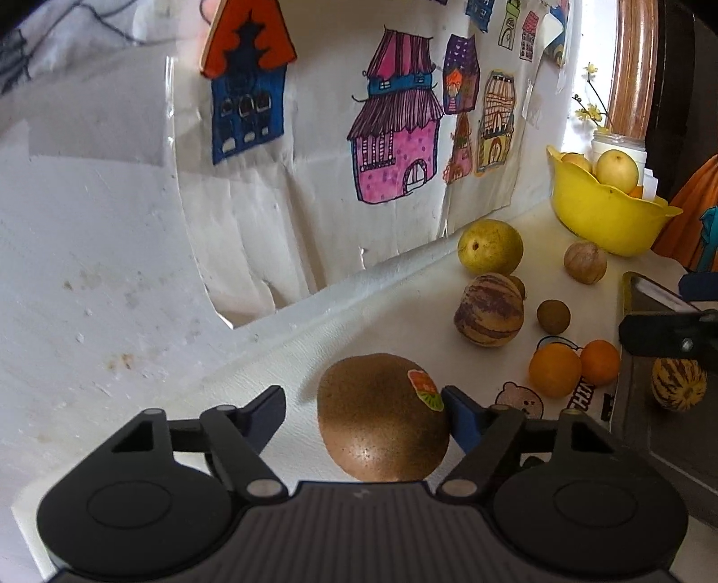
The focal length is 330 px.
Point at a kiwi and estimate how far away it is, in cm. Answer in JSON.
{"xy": [382, 422], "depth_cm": 11.4}
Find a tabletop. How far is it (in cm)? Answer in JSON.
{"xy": [368, 305], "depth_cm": 24.0}
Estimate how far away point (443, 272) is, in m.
0.282
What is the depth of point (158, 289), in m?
0.135
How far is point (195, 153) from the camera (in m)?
0.115
